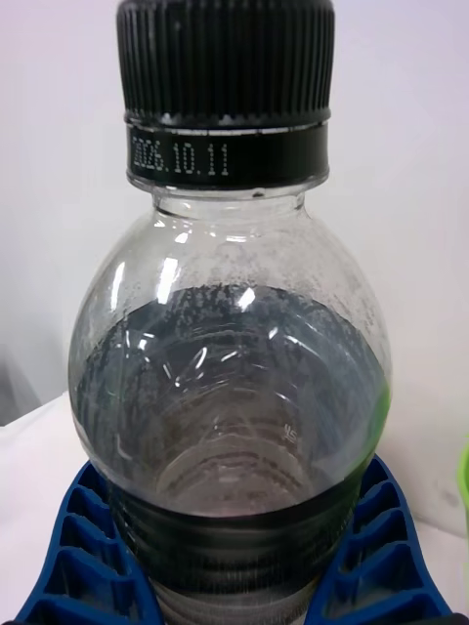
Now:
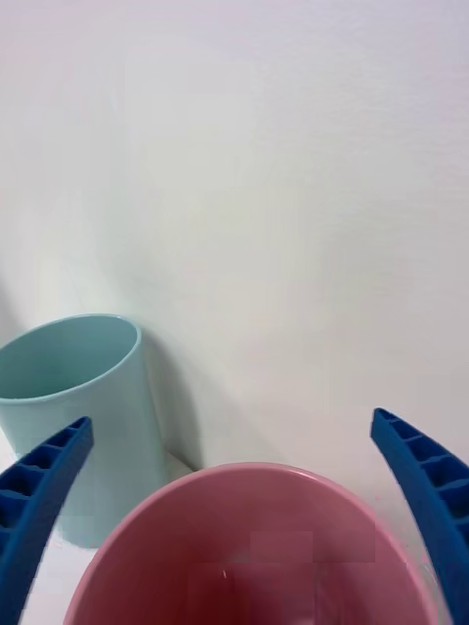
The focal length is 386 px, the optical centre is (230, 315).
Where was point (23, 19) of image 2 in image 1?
[95, 158]
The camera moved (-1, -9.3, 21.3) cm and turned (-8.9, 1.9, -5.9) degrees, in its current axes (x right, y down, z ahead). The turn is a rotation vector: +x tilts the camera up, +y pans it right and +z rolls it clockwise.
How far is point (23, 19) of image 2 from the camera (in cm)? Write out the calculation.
Same point in image 1: (95, 158)
Lens distortion: too large to triangulate
Estimated depth ≈ 38.2 cm
